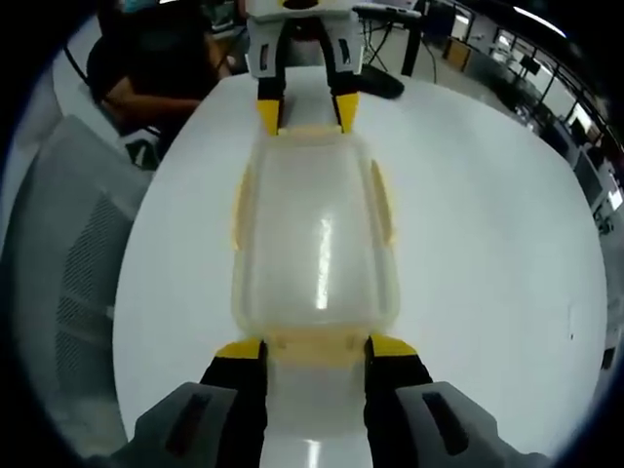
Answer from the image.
Q: Where along the depth axis is point (355, 292), counting from the camera in inches?
A: 5.2
Q: Work out how far point (186, 153) is from the camera's viewpoint. (in inches)
A: 7.7
Q: Camera-to-point (462, 318) range in inches?
A: 4.8
